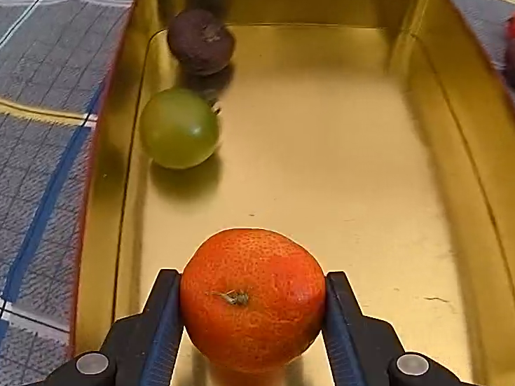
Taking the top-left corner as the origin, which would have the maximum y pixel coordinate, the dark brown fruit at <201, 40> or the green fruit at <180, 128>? the green fruit
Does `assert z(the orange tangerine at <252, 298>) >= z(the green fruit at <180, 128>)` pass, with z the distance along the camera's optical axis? no
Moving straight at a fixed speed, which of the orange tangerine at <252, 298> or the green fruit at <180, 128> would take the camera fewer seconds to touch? the orange tangerine
